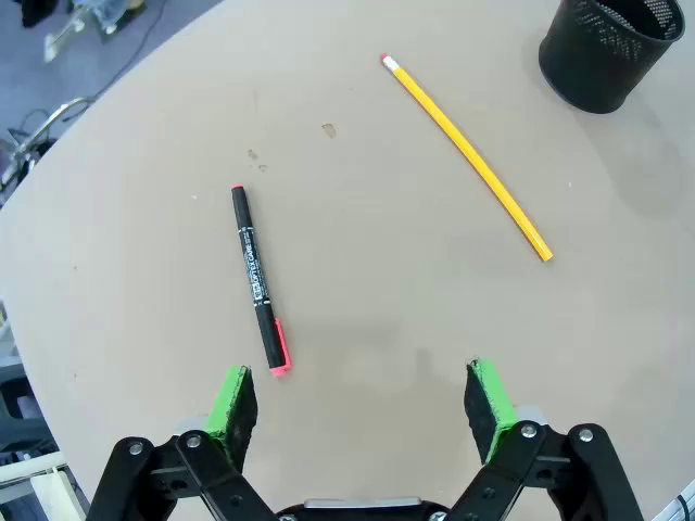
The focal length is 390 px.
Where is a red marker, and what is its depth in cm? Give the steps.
Position in the image: (260, 281)
Endpoints: (235, 186), (282, 374)
Apparent size = sqrt((282 - 235)^2 + (374 - 186)^2) = 194 px
Actual size ≈ 13.2 cm
Depth = focal length * actual size / apparent size = 390 * 13.2 / 194 = 26.5 cm
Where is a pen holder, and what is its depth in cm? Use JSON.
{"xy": [613, 49], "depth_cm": 17.0}
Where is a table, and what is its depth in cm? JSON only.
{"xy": [358, 118], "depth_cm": 26.6}
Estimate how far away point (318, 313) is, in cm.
25.4
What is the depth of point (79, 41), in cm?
151.1
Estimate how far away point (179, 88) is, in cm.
29.4
